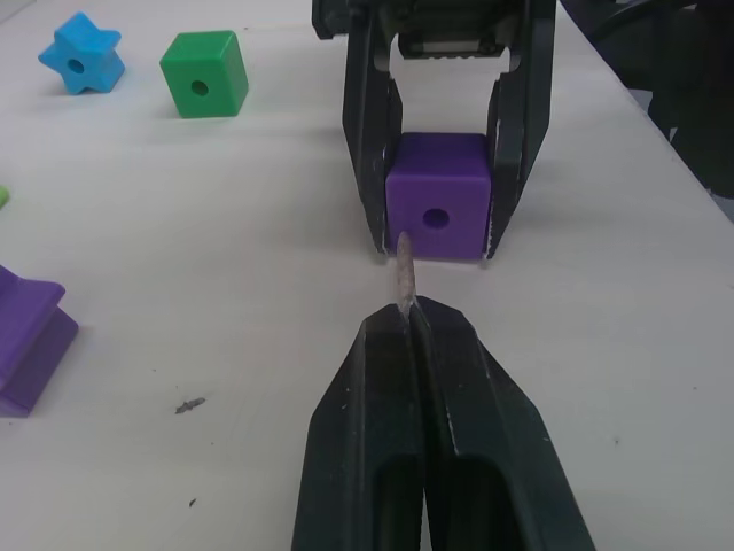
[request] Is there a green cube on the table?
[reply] Yes, a green cube with a hole in it sits on the table.
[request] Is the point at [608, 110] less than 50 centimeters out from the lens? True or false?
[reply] true
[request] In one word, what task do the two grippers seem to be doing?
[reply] Threading
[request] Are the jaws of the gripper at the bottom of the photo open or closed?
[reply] They are closed, or very nearly so, around a thin stick.
